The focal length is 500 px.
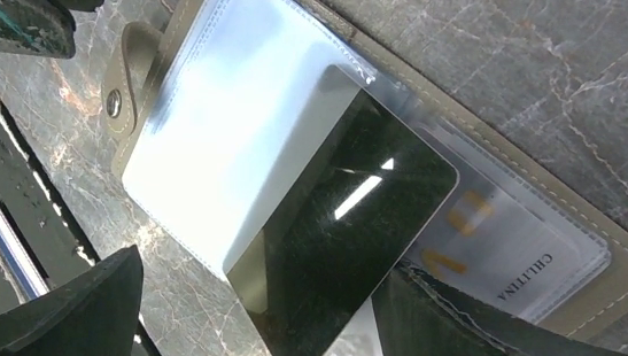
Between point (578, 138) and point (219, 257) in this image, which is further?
point (219, 257)

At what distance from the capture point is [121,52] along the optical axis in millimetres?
178

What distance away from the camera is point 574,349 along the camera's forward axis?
77 millimetres

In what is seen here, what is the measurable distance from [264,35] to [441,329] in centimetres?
10.2

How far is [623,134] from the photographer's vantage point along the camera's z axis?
12.8 cm

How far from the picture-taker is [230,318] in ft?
0.655

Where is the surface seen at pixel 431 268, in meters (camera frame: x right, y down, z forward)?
(0.033, 0.026, 0.147)

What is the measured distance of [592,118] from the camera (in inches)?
5.13

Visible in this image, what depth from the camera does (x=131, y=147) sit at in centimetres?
18.9

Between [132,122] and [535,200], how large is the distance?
13.8cm

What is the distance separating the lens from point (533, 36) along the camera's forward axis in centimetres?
13.2

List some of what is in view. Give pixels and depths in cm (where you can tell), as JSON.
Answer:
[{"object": "card holder", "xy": [235, 97], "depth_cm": 16.2}, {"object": "dark mirror-like credit card", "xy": [339, 234]}]

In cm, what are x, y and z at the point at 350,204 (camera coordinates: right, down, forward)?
(0.9, 0.7, 13.5)

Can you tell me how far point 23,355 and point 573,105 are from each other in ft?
0.433

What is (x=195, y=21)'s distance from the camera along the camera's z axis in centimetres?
16.4

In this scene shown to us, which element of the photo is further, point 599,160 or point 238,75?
point 238,75

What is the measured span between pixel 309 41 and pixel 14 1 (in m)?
0.078

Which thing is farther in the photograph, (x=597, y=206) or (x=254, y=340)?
(x=254, y=340)
